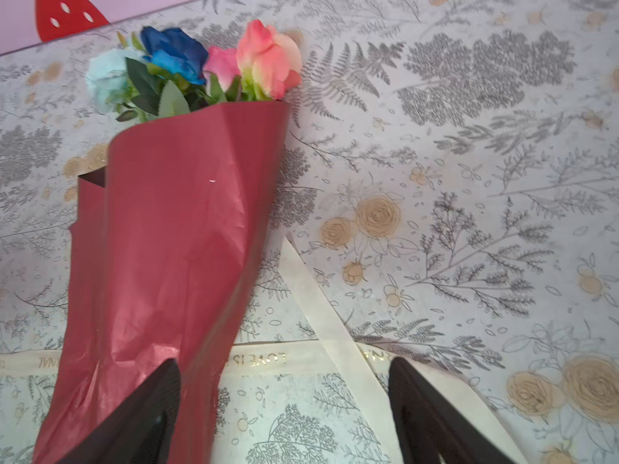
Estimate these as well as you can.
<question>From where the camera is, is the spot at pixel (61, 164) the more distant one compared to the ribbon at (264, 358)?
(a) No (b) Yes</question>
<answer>b</answer>
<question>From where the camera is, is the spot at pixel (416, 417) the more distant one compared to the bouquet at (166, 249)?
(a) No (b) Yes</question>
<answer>a</answer>
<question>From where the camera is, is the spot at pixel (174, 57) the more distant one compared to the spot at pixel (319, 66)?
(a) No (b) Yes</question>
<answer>a</answer>
